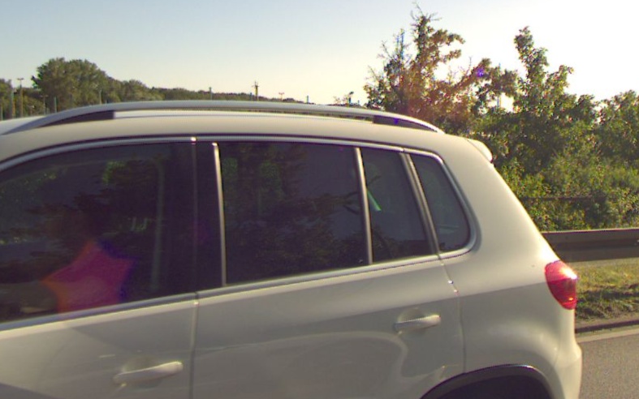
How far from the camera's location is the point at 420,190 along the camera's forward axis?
2747 millimetres

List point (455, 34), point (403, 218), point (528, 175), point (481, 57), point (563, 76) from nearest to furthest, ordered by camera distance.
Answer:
point (403, 218), point (528, 175), point (481, 57), point (455, 34), point (563, 76)

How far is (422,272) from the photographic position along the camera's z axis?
2885 millimetres

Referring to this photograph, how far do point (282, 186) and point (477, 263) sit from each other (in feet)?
2.47

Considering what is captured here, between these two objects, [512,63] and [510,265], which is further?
[512,63]

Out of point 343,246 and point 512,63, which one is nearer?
point 343,246

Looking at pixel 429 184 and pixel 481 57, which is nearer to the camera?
pixel 429 184

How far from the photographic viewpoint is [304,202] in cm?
290

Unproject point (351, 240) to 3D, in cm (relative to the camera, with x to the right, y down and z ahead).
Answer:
(12, 14, 295)

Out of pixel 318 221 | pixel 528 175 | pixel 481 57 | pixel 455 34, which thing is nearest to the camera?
pixel 318 221

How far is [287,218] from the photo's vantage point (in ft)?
9.52

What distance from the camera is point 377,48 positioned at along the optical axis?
16.1 m

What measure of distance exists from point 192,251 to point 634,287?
6.28 feet

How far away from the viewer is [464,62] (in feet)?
52.2

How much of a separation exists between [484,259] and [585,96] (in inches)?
642

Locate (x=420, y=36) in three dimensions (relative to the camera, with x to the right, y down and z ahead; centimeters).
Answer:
(210, -327, 1655)

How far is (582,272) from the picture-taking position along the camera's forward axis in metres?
3.17

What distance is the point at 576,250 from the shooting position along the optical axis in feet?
10.5

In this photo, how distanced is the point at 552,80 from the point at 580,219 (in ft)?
47.6

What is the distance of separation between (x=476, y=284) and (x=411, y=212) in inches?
13.2

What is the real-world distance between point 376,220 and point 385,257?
149mm

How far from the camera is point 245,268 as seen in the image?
276cm

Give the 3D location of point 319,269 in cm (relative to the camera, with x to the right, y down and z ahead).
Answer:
(0, 22, 264)
